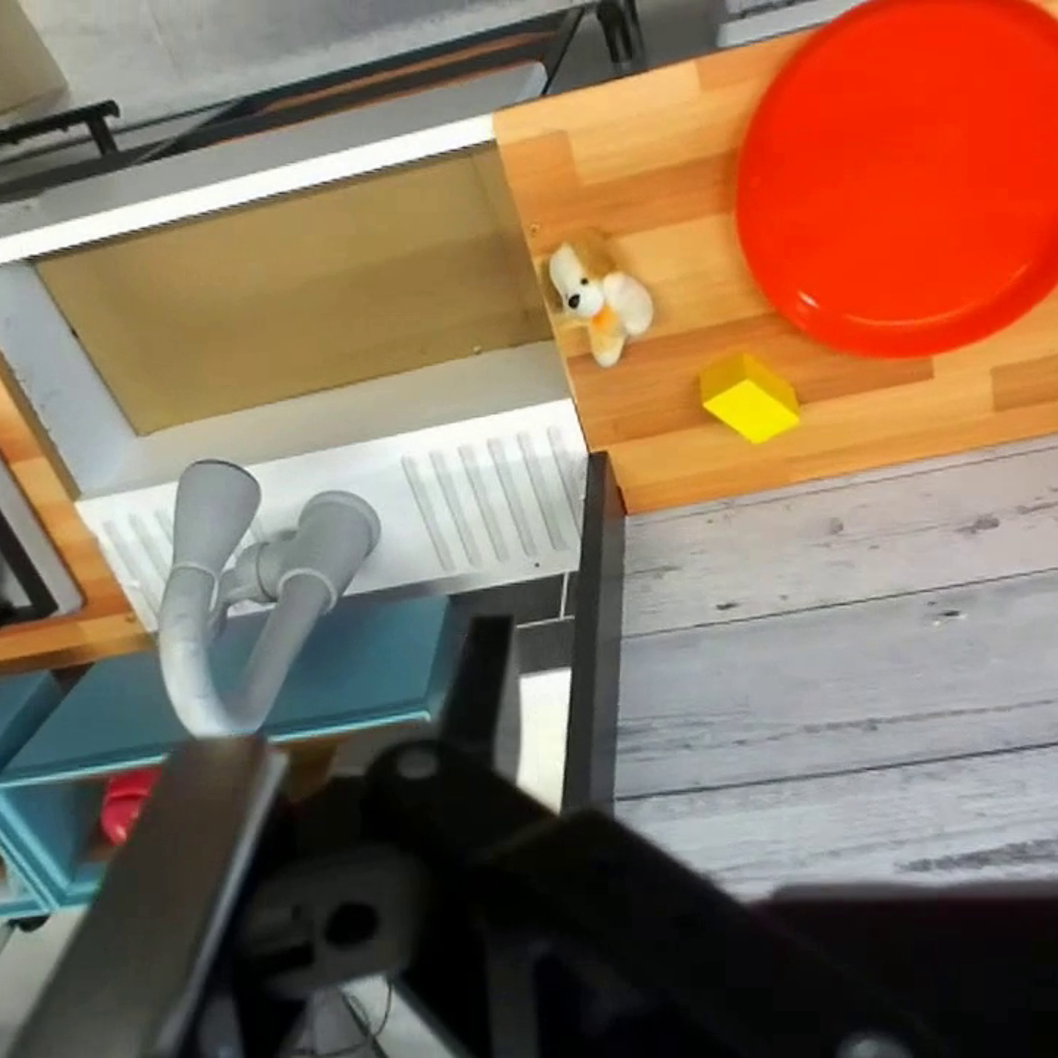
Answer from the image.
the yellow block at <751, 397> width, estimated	3.8 centimetres
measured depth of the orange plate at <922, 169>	53.1 centimetres
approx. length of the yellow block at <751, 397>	5.6 centimetres
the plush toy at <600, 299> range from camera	53.9 centimetres
